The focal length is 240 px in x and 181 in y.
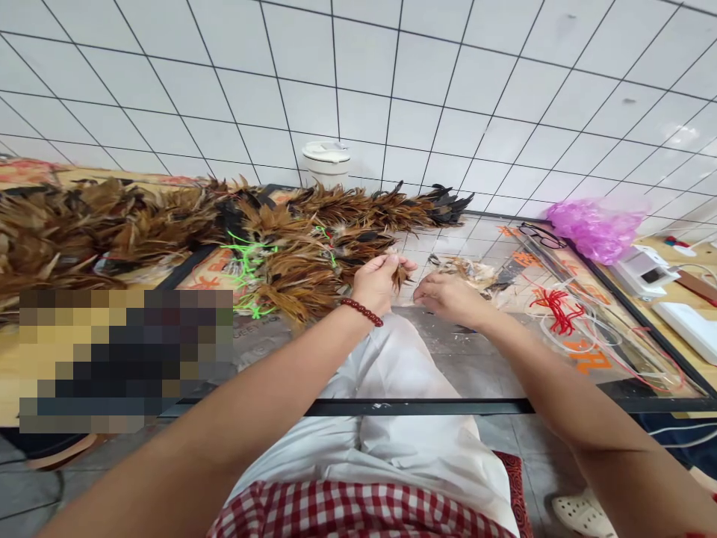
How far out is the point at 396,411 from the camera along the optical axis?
0.839 feet

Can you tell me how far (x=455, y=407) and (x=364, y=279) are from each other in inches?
9.07

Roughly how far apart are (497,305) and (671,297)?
0.510 meters

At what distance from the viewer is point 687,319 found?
1.042 feet

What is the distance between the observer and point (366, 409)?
0.843 ft

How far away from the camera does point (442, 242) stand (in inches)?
30.55

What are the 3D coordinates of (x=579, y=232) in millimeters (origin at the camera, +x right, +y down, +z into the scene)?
(540, -122, 479)

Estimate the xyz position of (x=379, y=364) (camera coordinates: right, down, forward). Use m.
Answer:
(0.039, 0.215, 0.403)

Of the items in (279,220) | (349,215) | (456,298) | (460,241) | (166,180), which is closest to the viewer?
(456,298)

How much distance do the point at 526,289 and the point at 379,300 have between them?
1.011 ft

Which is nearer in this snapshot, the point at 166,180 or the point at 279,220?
the point at 279,220

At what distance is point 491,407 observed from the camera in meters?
0.250

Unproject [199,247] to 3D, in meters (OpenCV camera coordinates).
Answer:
(-0.254, -0.047, 0.461)

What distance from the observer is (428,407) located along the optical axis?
0.256 metres

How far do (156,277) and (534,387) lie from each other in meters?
0.552

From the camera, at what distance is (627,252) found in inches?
16.57

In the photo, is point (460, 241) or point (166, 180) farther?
point (460, 241)

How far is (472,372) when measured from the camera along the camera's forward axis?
1033 millimetres

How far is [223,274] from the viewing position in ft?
1.368

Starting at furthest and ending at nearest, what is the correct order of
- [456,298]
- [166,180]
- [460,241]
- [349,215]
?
[460,241]
[166,180]
[349,215]
[456,298]

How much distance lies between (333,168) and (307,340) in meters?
0.424

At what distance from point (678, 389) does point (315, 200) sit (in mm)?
722
